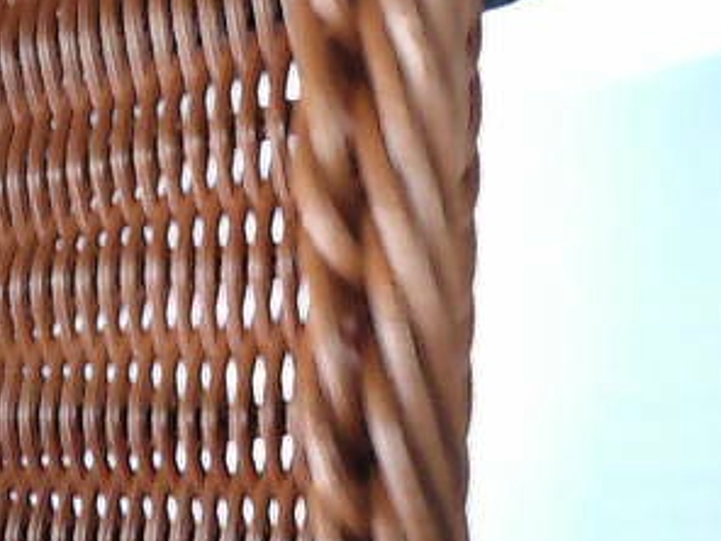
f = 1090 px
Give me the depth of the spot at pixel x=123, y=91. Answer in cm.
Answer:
Around 20.1 centimetres.
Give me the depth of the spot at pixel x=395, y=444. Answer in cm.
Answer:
Around 9.0 centimetres.
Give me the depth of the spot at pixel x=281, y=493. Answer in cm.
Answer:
Around 17.1 centimetres.
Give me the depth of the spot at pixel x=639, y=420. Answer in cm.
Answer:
Around 34.7 centimetres.
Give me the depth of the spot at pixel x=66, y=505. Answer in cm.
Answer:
Around 19.7 centimetres.
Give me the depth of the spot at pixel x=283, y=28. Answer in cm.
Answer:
Around 18.2 centimetres.
